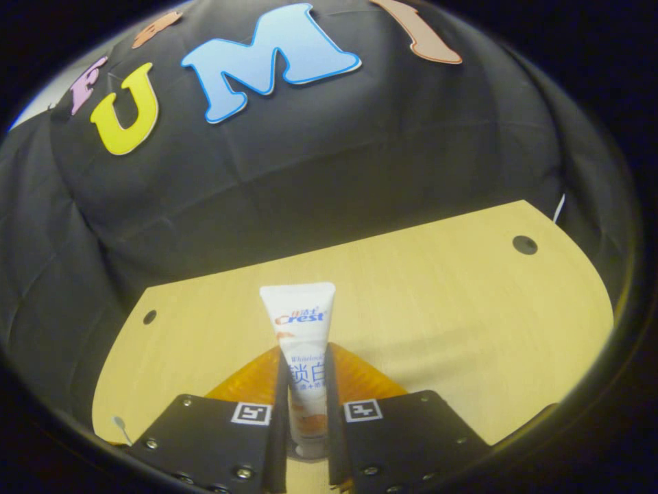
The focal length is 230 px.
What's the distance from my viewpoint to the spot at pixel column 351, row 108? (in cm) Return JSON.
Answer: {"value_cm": 33.9}
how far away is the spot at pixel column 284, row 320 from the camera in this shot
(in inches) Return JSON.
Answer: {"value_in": 4.7}
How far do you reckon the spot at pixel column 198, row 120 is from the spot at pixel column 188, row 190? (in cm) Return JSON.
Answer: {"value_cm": 20.0}
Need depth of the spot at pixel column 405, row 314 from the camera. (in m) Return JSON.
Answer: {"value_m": 0.279}
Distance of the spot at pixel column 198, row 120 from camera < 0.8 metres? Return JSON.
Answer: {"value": true}
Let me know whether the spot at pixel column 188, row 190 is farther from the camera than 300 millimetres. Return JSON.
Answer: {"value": true}
